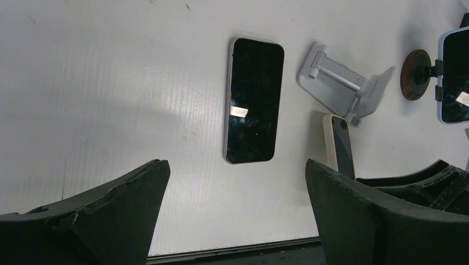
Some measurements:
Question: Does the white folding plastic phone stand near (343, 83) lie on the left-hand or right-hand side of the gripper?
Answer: To grasp the white folding plastic phone stand near (343, 83), the jaws have to slide right.

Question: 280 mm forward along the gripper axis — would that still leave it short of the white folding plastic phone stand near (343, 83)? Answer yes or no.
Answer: No

